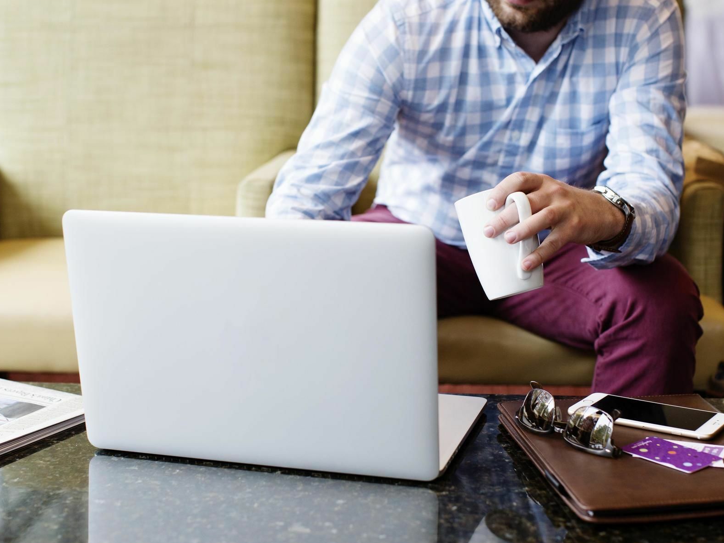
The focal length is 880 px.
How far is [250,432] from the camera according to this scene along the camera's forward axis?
0.79 metres

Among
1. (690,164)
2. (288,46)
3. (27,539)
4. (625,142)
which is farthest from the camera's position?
(288,46)

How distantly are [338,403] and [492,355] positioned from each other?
70 cm

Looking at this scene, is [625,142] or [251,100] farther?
[251,100]

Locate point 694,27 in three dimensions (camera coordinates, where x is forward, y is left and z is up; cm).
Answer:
(462, -175, 129)

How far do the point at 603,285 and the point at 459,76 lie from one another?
0.40 m

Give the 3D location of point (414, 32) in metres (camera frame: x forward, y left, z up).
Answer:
(1.37, -0.08, 0.37)

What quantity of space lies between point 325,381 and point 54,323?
891 millimetres

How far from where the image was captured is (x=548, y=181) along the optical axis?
3.12 ft

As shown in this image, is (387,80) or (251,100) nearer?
(387,80)

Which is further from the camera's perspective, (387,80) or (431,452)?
(387,80)

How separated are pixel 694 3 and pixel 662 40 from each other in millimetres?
3832

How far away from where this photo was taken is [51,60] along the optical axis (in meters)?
1.92

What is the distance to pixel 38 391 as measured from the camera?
1.02 m

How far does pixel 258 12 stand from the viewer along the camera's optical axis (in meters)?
1.87

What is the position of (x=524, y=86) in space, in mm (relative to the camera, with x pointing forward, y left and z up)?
(1382, -255, 291)

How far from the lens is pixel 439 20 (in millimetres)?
1389

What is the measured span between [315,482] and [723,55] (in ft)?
14.7

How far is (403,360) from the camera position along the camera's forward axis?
728mm

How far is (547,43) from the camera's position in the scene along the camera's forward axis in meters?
1.39

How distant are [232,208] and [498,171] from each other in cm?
67

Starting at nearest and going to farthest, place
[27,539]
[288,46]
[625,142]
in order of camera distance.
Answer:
[27,539], [625,142], [288,46]

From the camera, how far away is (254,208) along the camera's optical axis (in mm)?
1518
